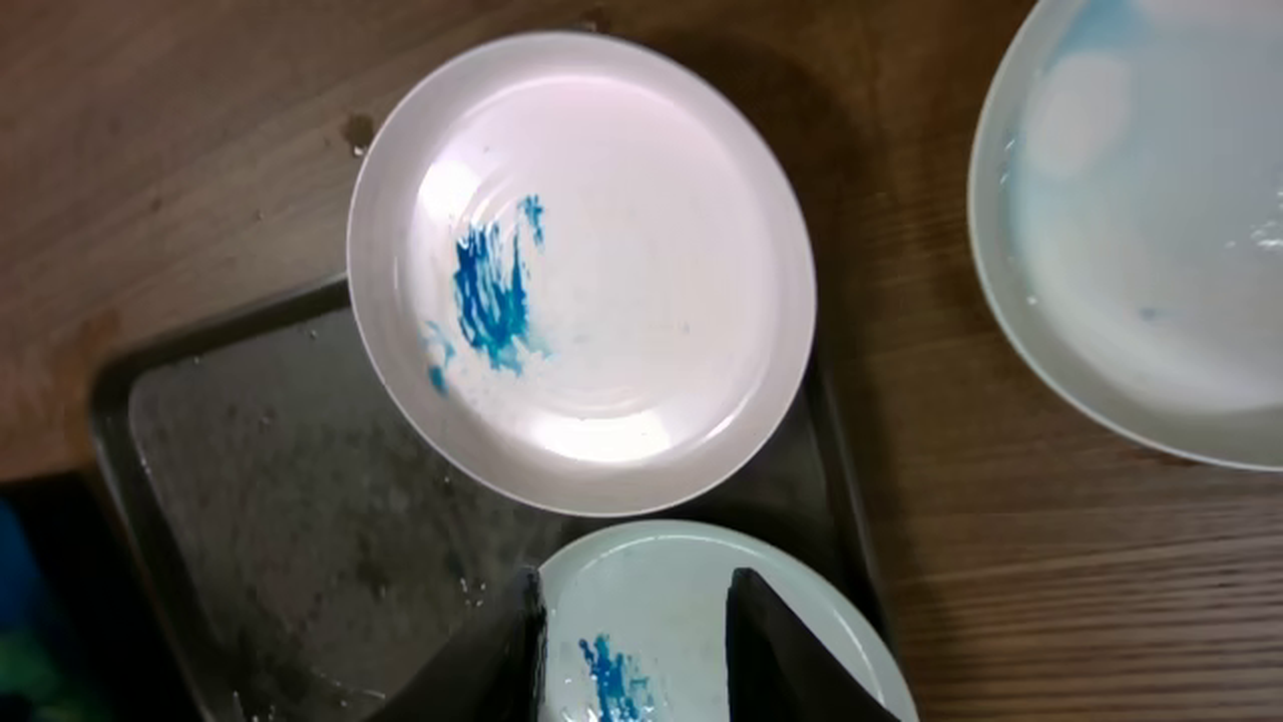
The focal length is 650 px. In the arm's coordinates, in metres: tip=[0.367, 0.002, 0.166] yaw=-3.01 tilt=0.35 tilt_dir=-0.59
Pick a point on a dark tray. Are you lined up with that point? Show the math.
Dark tray: pixel (323, 542)
Going straight down, the gripper lands at: (749, 369)
Offset right in the picture ≈ -0.227 m
Offset up in the picture ≈ -0.115 m
Picture right, in the arm's axes = (cos(yaw), sin(yaw)) = (cos(-3.01), sin(-3.01)) = (-0.991, -0.131)
Picture up, in the arm's axes = (-sin(yaw), cos(yaw)) = (0.131, -0.991)
Move = offset right * picture right + offset up * picture up = -0.227 * (-0.991, -0.131) + (-0.115) * (0.131, -0.991) = (0.210, 0.144) m
Target = tip + move = (0.367, 0.002) + (0.210, 0.144) = (0.577, 0.146) m
Length of the move = sqrt(0.210^2 + 0.144^2) = 0.255 m
Lined up (within 0.02 m)? 0.255 >= 0.02, so no
